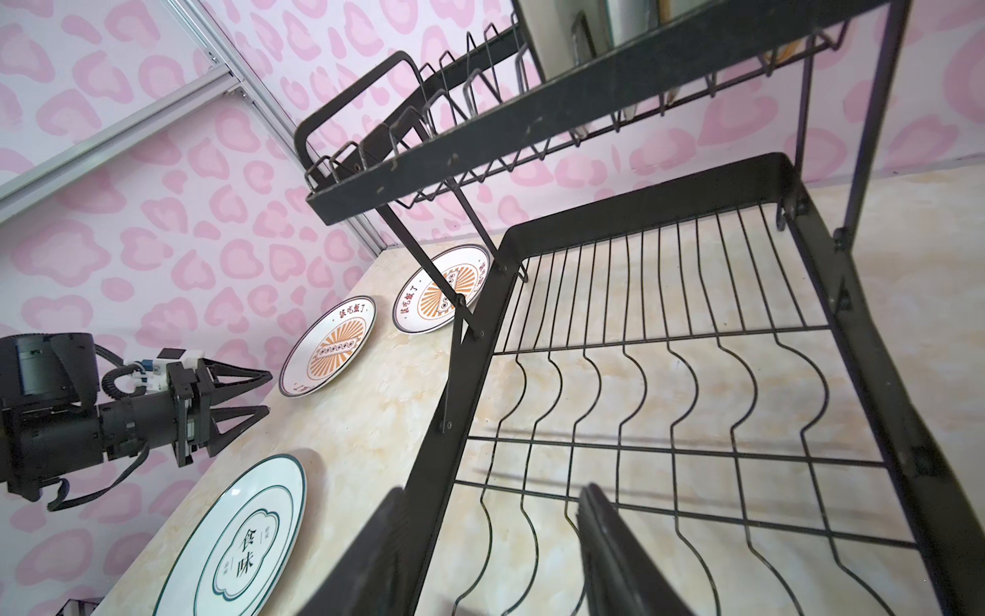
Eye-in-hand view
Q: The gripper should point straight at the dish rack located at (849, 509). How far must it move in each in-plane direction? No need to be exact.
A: 202 mm right; 91 mm down.
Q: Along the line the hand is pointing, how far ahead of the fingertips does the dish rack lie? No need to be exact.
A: 60 mm.
